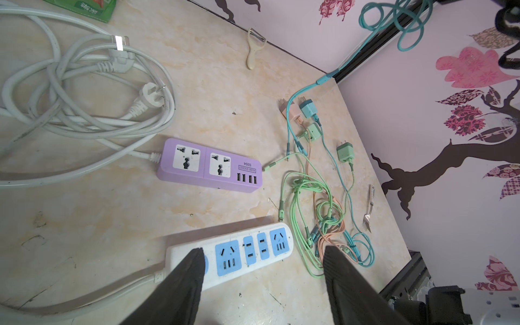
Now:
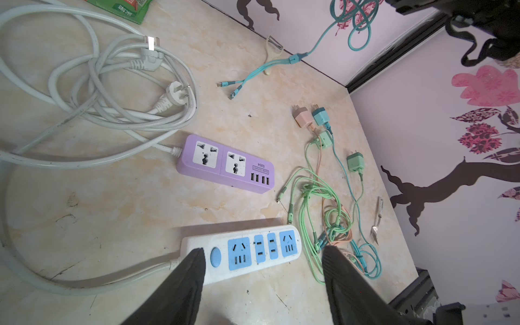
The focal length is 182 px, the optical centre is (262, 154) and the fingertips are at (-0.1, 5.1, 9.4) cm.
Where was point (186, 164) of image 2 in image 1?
[165, 170]
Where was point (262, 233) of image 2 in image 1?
[252, 234]
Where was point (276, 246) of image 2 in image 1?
[267, 245]
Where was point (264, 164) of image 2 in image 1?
[251, 163]
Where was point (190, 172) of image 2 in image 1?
[171, 178]
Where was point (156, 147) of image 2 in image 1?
[132, 154]
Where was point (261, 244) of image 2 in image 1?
[251, 245]
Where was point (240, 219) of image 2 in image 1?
[228, 221]
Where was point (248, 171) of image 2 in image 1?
[234, 172]
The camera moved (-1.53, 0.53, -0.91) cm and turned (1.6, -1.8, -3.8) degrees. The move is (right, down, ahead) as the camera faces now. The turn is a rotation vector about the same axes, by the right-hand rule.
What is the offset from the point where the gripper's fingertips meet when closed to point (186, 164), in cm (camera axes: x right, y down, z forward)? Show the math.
Match in image 1: (165, 170)
Lens distortion: small
Without the rotation = (165, 170) rotated by (-1.6, 1.8, 3.8) degrees = (171, 169)
Shift in x = 171 - 186 = -15 px
Pixels from centre = 171 - 262 = -91 px
Depth = (focal length * move right - pixels from centre * move ahead) / shift = (182 * (-1.53) - (-91) * (-0.91)) / (-15) = (-278.46 - 82.81) / (-15) = -361.27 / (-15) = 24.1 cm
Right of the camera = (x - centre x) * depth / focal length = (186 - 262) * 24.1 / 182 = -10.1 cm
Down from the camera = (y - centre y) * depth / focal length = (164 - 154) * 24.1 / 182 = 1.3 cm
Offset = (right, down, depth) - fingertips = (-10.1, 1.3, 24.1) - (-0.1, 5.1, 9.4) = (-10.0, -3.8, 14.7) cm
Is that point where the fingertips would close? no
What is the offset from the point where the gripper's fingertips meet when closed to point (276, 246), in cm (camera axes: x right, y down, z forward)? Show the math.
Match in image 1: (267, 245)
Lens distortion: small
Without the rotation = (267, 245) rotated by (-1.6, 1.8, 3.8) degrees = (267, 252)
Shift in x = 267 - 276 = -9 px, too small to triangulate
Depth: about 28.1 cm
Right of the camera: about 2.2 cm
Down from the camera: about 13.3 cm
Offset = (right, down, depth) - fingertips = (2.2, 13.3, 28.1) - (-0.1, 5.1, 9.4) = (2.3, 8.2, 18.7) cm
Is that point where the fingertips would close? no
